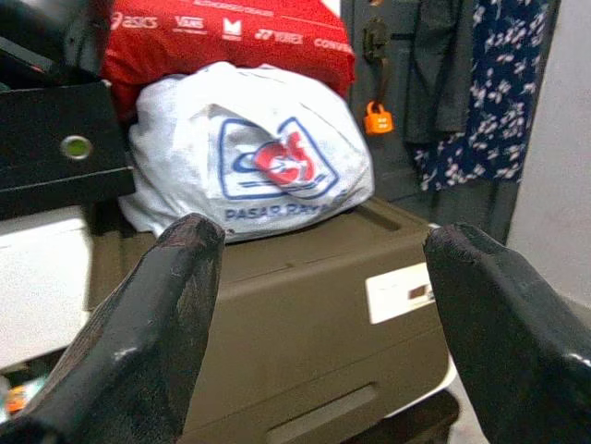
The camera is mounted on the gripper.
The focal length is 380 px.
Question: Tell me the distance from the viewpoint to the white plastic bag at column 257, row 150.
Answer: About 0.434 m.

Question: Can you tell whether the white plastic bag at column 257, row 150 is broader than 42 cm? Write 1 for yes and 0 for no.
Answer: 0

